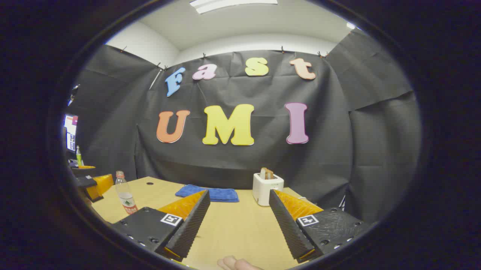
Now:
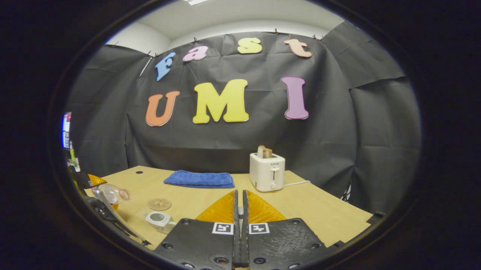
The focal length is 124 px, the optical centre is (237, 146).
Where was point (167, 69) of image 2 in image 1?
[177, 85]
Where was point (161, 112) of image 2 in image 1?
[171, 130]
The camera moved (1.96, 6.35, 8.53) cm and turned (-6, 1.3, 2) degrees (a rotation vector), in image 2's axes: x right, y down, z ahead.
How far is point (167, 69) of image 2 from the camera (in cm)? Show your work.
In image 1: (177, 85)
Lens distortion: too large to triangulate
Depth by eye ~ 72.0 cm
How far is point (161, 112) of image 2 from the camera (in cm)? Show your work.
In image 1: (171, 130)
Lens distortion: too large to triangulate
Depth by eye ~ 76.3 cm
